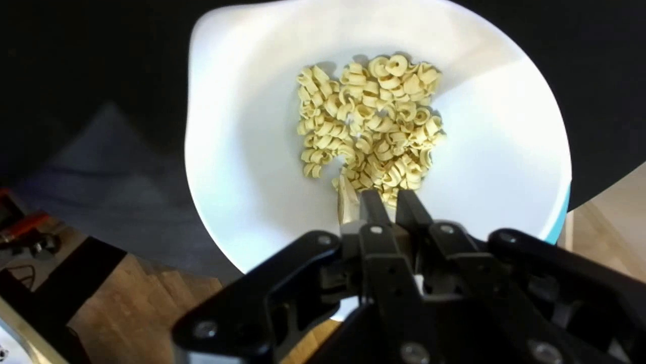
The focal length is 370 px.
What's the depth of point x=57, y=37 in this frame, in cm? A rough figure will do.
41 centimeters.
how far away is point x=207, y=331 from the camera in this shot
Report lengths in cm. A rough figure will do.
8 centimeters.
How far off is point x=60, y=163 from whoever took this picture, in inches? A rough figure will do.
20 inches.
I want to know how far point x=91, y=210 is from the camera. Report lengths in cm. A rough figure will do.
53 centimeters.
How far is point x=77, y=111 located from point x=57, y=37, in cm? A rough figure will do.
9 centimeters.
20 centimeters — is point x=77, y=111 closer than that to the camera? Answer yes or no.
No.
